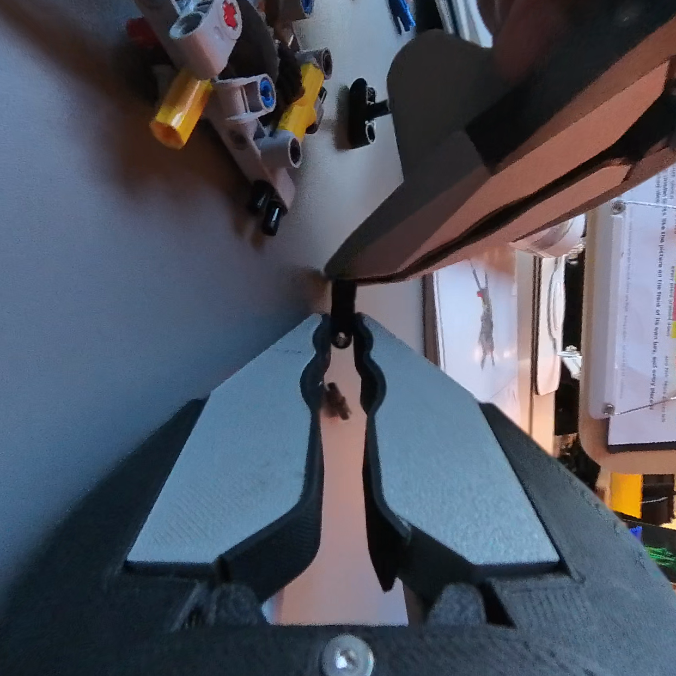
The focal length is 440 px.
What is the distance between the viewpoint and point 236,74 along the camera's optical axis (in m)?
0.102

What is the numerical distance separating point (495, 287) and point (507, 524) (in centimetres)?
28.3

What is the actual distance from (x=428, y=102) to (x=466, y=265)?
15.0 centimetres

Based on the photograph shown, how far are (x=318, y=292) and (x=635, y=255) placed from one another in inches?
15.45

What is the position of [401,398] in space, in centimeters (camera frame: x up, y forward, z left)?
(-1.4, 9.6, -1.4)

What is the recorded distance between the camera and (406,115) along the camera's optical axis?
135 mm

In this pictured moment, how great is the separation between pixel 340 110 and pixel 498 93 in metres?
0.065

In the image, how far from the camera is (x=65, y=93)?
0.088 m

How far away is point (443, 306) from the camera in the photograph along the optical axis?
239 millimetres

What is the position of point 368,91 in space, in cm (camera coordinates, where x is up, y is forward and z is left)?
(9.1, 16.8, -1.2)

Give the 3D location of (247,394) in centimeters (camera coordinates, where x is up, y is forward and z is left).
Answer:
(-1.3, 9.7, 2.0)

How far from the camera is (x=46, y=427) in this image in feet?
0.276

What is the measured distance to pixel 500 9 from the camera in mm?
130

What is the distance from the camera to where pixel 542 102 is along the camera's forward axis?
0.099 m

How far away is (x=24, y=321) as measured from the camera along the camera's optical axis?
0.268ft

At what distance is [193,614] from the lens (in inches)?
2.28
